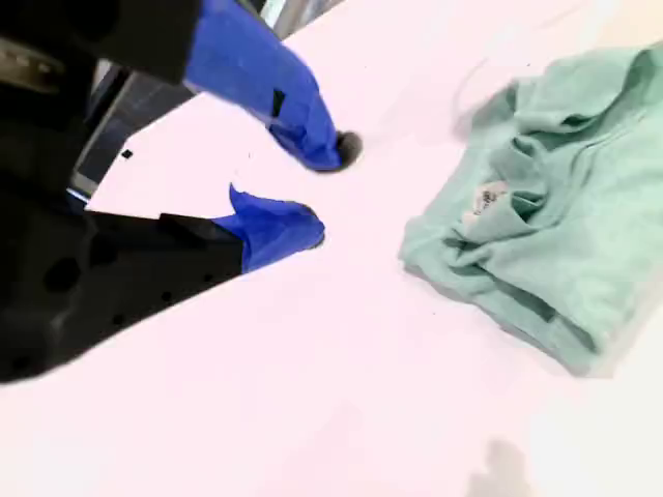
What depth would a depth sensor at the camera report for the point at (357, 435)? approximately 7.9 inches
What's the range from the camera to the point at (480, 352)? approximately 7.2 inches
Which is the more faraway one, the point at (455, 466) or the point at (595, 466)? the point at (455, 466)
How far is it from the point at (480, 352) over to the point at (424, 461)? approximately 2.1 inches
